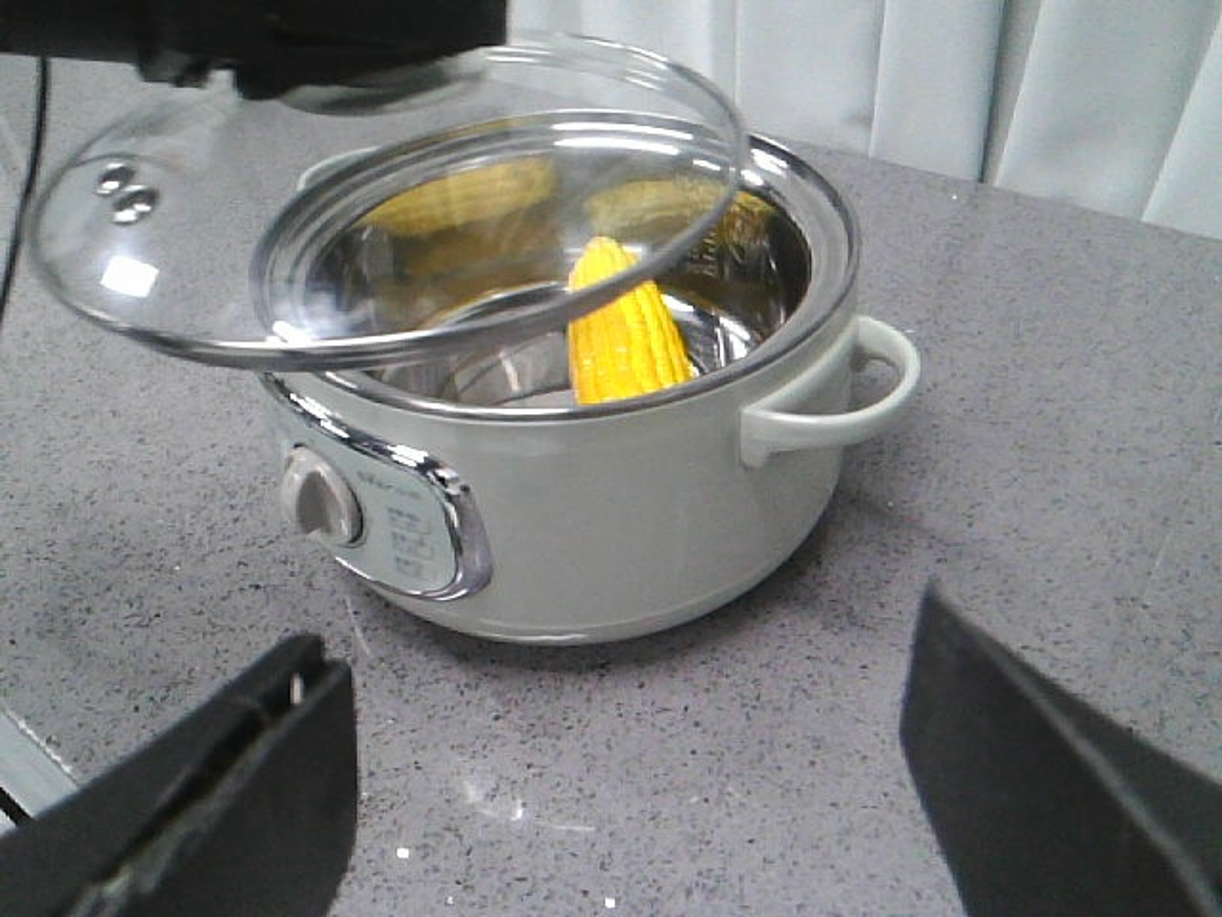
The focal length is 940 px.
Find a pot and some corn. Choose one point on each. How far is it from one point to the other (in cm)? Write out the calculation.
Pot: pixel (506, 511), depth ≈ 30.9 cm
Corn: pixel (625, 348), depth ≈ 38.4 cm
Offset in the image plane ≈ 7.3 cm
Depth offset = 38.4 - 30.9 = 7.5 cm
Distance = sqrt(offset in the image plane^2 + depth offset^2) = sqrt(7.3^2 + 7.5^2) = 10.5 cm
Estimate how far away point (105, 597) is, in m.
0.42
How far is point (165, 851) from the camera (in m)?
0.07
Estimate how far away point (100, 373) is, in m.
0.55
